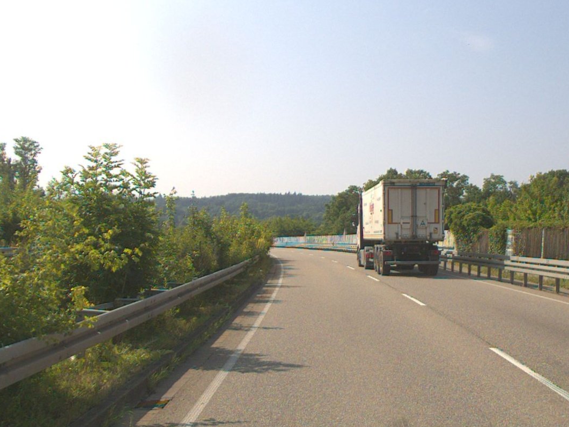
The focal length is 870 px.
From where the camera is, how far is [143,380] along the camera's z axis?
8808 millimetres

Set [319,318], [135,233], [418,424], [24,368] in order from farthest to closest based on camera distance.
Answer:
[319,318], [135,233], [418,424], [24,368]

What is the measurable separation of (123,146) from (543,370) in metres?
6.45

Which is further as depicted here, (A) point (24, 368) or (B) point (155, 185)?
(B) point (155, 185)

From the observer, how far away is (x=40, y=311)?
7268 mm

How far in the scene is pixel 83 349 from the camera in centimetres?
840

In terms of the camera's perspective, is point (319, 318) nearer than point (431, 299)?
Yes

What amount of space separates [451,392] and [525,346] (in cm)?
394

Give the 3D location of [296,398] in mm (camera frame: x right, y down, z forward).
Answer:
(116, 1737, 8506)

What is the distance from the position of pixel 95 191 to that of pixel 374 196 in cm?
2797

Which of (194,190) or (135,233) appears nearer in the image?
(135,233)

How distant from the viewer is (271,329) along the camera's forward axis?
14.9m

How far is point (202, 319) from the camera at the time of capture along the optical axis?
14.8 meters

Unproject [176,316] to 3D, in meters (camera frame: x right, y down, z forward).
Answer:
(-1.90, 1.74, 15.43)

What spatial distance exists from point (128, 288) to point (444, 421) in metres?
6.30

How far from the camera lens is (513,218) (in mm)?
44247

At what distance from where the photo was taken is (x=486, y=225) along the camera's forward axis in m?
50.3

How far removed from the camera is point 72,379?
891cm

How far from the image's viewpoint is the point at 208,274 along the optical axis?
63.7 ft

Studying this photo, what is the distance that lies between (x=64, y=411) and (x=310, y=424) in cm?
200

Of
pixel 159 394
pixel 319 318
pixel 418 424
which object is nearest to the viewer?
pixel 418 424

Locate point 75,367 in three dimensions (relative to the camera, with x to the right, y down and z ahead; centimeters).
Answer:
(-223, 158, 946)

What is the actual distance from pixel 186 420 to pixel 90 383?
1.19 m
